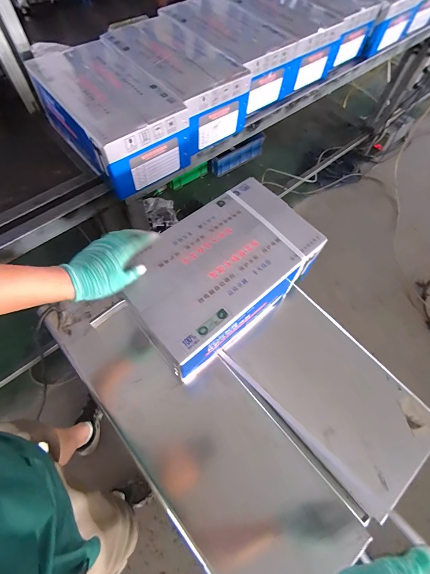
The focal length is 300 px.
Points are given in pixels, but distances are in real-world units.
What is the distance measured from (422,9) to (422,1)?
0.100 metres

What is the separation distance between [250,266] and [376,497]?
1.613 ft

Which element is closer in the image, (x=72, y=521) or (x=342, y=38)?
(x=72, y=521)

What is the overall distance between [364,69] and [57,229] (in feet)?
4.208

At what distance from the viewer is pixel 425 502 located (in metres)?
1.150

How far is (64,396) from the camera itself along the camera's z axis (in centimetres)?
123.4

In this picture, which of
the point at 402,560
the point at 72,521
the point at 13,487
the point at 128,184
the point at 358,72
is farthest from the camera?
the point at 358,72

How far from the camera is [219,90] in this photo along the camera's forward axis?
0.753 m

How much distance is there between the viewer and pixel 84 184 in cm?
80.0

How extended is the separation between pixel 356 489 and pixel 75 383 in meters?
1.135

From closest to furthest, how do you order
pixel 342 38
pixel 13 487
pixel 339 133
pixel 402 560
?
pixel 13 487 < pixel 402 560 < pixel 342 38 < pixel 339 133

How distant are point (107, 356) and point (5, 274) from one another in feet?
1.163

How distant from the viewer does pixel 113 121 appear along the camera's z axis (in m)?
0.733

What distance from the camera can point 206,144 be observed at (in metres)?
0.871

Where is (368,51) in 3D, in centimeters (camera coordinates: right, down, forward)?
(57.8, -88.7, 111.5)

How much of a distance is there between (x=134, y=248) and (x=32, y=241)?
41.7 centimetres

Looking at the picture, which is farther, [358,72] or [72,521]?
[358,72]

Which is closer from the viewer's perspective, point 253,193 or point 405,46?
point 253,193

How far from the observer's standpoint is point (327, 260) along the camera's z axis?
1.698 metres

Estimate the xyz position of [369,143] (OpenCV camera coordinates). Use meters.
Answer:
(0.980, -0.908, 1.874)

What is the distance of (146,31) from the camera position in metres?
0.930

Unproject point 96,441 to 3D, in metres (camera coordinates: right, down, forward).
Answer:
(-0.466, 0.607, 1.167)

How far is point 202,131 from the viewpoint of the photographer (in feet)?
2.702
